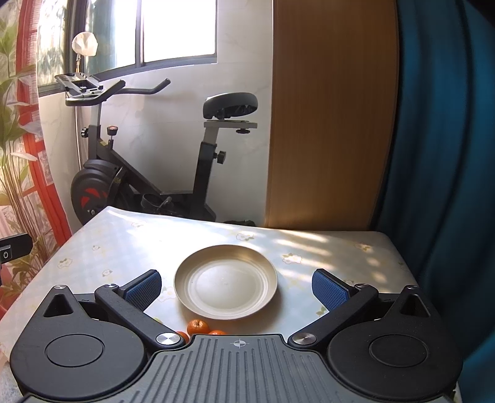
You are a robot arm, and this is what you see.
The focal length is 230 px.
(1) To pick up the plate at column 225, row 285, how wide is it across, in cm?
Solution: About 19.6 cm.
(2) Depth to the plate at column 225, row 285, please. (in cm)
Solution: Its depth is about 43.8 cm.
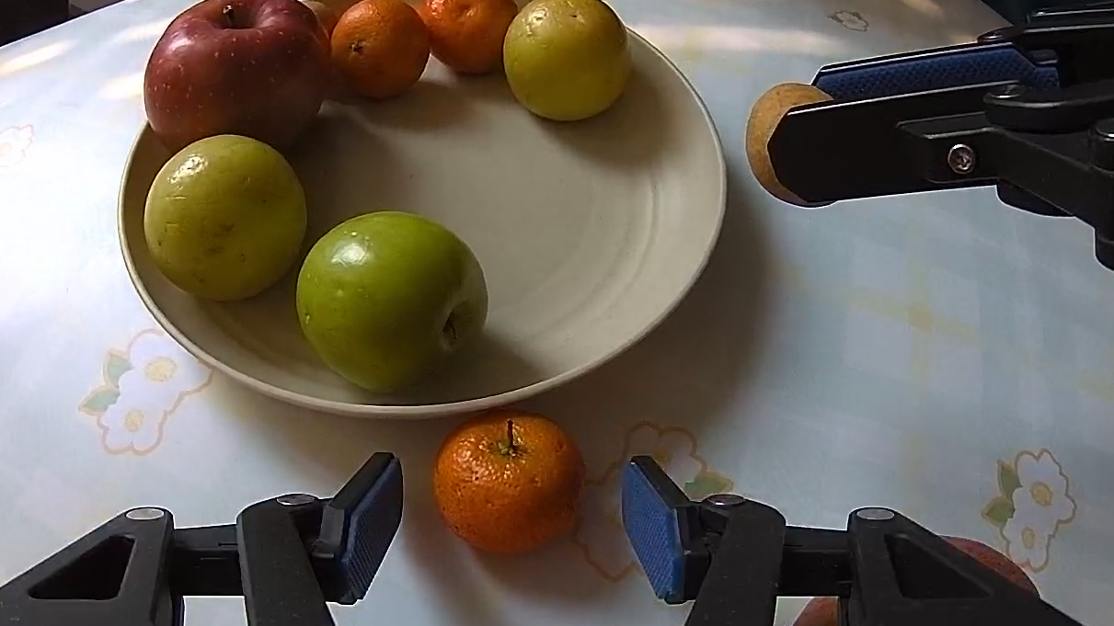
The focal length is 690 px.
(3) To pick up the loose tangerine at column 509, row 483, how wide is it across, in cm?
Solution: About 3.5 cm.
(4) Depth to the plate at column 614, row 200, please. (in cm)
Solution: Its depth is about 22.9 cm.
